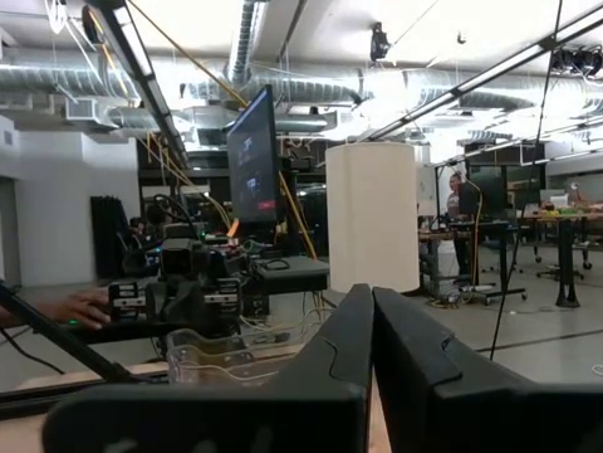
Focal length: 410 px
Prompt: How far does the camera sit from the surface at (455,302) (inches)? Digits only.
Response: 175.4

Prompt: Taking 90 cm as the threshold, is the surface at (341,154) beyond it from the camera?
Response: nope

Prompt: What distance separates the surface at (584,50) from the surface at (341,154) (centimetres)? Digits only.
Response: 523.8

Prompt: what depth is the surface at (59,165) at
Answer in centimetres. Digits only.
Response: 560.7

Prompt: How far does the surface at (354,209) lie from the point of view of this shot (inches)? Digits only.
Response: 25.7

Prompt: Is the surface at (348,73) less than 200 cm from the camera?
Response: nope

